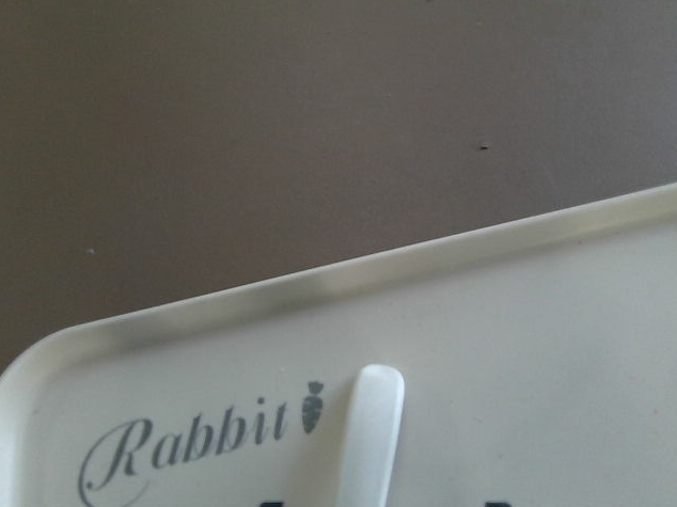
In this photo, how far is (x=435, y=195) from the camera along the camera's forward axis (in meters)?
0.205

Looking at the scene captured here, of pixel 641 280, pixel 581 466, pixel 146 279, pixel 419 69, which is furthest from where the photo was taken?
pixel 419 69

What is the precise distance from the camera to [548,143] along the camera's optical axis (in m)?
0.211

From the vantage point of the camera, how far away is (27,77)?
254mm

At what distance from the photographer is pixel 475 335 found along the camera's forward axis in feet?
0.581

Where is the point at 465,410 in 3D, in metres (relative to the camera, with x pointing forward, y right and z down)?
(0.167, 0.043, 0.053)

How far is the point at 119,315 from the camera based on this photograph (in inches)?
7.67

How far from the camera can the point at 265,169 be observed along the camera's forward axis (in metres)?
0.218

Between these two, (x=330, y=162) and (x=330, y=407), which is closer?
(x=330, y=407)

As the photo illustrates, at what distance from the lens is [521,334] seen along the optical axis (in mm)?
176

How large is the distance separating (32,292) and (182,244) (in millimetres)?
63

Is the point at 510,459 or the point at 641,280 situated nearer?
the point at 510,459

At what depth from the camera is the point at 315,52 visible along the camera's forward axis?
0.244 meters

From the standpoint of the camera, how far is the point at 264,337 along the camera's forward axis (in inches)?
7.20

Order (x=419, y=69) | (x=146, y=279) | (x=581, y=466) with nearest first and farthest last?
(x=581, y=466), (x=146, y=279), (x=419, y=69)

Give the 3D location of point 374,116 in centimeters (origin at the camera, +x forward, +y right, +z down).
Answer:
(22.4, 1.6, -6.2)

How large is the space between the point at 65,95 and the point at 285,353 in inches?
6.98

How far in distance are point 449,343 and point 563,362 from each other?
39 mm

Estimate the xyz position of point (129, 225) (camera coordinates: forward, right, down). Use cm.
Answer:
(21.1, -8.9, -1.2)

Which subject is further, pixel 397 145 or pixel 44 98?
pixel 44 98

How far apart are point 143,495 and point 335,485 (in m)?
0.064

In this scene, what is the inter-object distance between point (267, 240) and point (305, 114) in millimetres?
66

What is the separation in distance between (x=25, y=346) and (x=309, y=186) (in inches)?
5.08
